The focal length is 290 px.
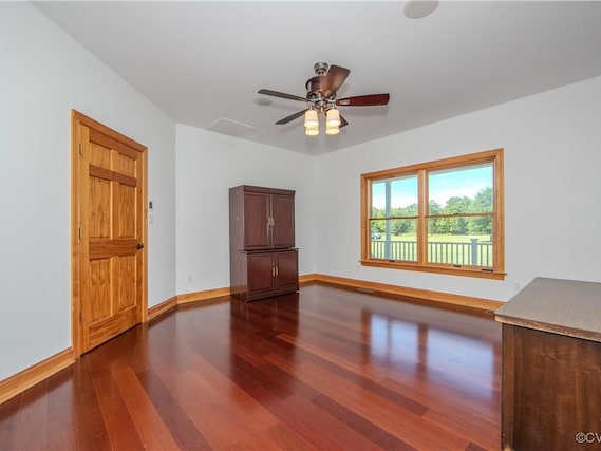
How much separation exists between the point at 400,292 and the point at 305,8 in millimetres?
4163

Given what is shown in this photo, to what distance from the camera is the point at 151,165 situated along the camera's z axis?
12.2 ft

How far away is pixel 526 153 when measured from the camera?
3.58m

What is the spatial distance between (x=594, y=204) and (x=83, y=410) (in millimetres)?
4944

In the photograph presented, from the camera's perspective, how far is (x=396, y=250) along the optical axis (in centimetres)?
517

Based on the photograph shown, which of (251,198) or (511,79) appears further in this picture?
(251,198)

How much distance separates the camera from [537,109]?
11.4 feet

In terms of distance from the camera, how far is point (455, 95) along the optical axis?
11.4 feet

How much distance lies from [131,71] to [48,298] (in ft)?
7.37

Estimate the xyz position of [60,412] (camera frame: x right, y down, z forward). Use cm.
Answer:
(-146, 114, 178)

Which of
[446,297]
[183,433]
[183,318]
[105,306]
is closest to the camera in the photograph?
[183,433]

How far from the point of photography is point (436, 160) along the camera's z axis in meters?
4.41

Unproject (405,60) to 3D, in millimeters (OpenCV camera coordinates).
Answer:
(1000, -1571, 2730)

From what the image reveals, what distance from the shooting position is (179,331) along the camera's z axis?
3165 millimetres

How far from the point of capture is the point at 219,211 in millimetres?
4836

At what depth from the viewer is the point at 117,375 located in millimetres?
2211

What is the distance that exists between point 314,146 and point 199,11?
11.9 feet

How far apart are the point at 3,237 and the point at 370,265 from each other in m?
4.73

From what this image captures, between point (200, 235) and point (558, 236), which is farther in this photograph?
point (200, 235)

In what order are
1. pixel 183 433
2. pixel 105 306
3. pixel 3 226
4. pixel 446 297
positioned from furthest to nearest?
pixel 446 297
pixel 105 306
pixel 3 226
pixel 183 433

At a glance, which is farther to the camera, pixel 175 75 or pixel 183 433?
pixel 175 75

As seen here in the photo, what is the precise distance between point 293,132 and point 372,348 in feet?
11.5

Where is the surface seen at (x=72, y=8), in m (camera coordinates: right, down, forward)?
(-1.66, -1.57, 2.12)
